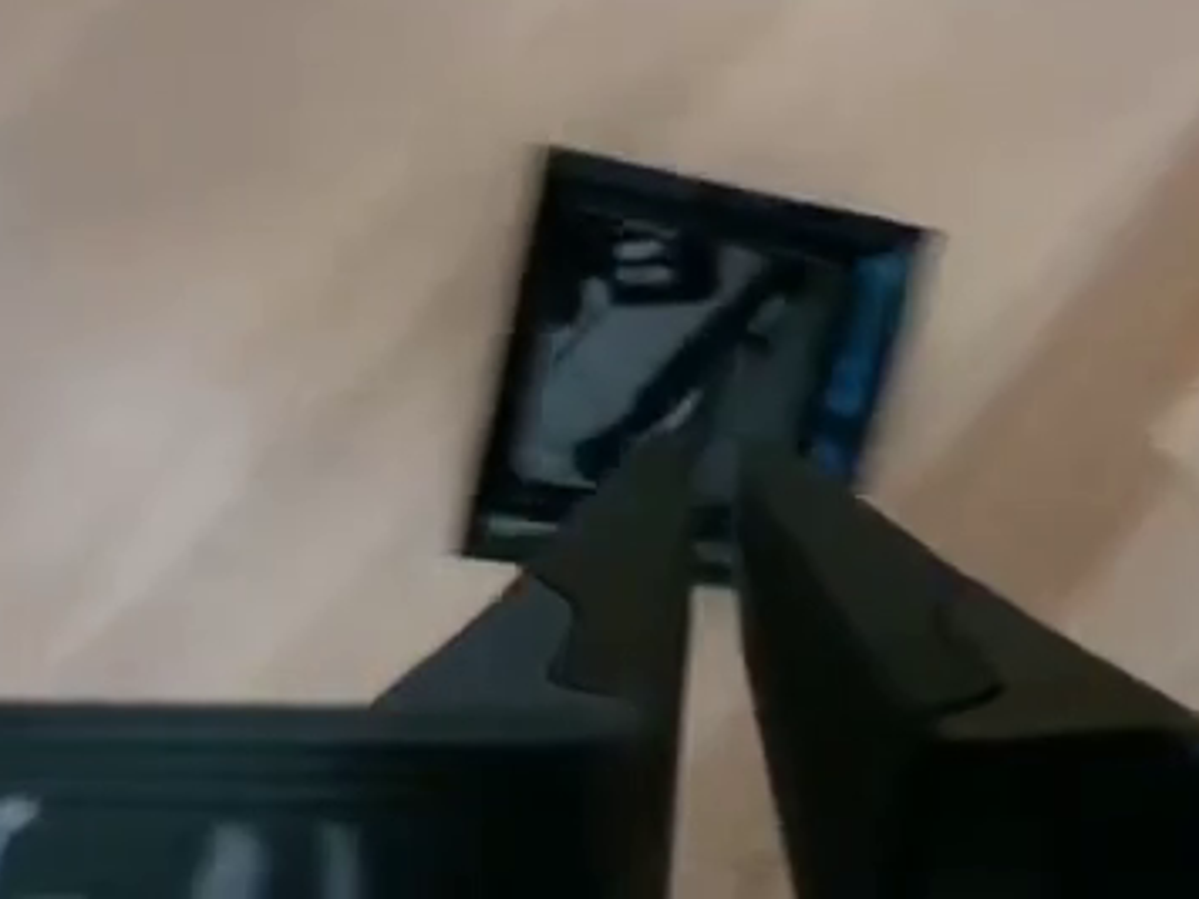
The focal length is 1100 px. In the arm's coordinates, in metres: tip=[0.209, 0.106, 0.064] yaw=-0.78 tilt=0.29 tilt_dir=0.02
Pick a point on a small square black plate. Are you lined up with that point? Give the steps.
Small square black plate: pixel (621, 328)
Going straight down, the gripper lands at: (608, 364)
Offset right in the picture: about 0.001 m
Offset up in the picture: about 0.006 m
Picture right, in the arm's axes = (cos(yaw), sin(yaw)) = (cos(-0.78), sin(-0.78)) = (0.711, -0.703)
Picture up, in the arm's axes = (-sin(yaw), cos(yaw)) = (0.703, 0.711)
Move = offset right * picture right + offset up * picture up = 0.001 * (0.711, -0.703) + 0.006 * (0.703, 0.711) = (0.005, 0.004) m
Goal = tip + move = (0.209, 0.106) + (0.005, 0.004) = (0.214, 0.110) m
Length of the move = sqrt(0.005^2 + 0.004^2) = 0.006 m
Lined up (within 0.02 m)? 0.006 < 0.02, so yes
